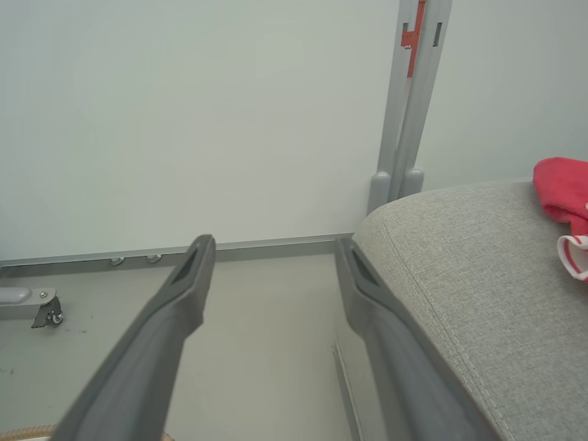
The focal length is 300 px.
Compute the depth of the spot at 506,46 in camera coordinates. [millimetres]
around 531 millimetres
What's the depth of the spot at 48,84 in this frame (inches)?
around 18.3 inches
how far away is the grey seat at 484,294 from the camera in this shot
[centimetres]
around 25.0 centimetres
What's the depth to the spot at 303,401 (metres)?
around 0.502 metres
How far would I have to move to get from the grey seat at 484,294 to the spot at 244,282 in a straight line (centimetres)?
around 54.5 centimetres
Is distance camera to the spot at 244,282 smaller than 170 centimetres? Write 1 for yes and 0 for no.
1
